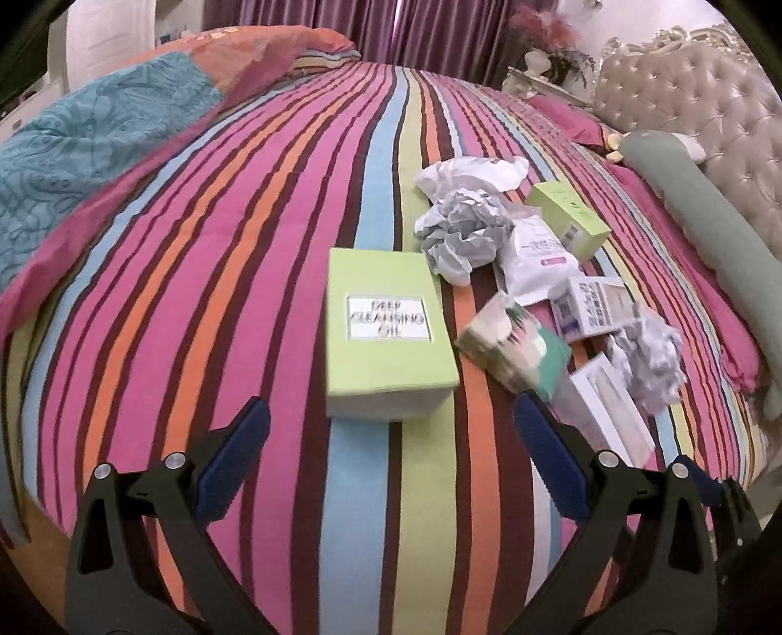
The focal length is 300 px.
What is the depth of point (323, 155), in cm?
31.7
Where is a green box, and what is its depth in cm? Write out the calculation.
Pixel: (389, 351)
Opposite edges: (326, 334), (448, 334)
Size in the image = 448 − 326 = 122 px
Physical size ≈ 5.5 cm
Distance from the camera = focal length × physical size / size in the image = 300 × 5.5 / 122 = 13.5 cm
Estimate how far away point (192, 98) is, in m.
0.302
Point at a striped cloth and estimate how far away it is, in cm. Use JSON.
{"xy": [430, 525], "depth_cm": 12.8}
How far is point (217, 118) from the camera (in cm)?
37.2
